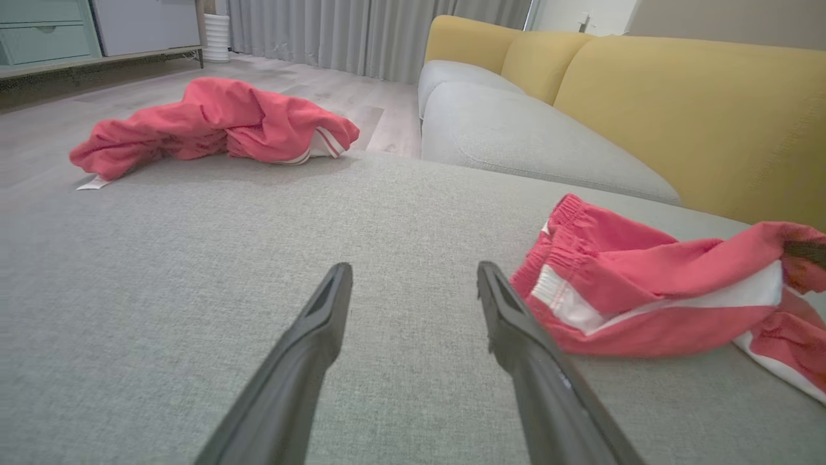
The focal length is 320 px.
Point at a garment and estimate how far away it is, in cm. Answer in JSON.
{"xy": [268, 126], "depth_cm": 31.5}
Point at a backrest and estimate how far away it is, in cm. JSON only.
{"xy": [710, 107], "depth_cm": 70.7}
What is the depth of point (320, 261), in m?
0.233
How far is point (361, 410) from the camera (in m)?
0.161
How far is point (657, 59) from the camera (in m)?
0.912
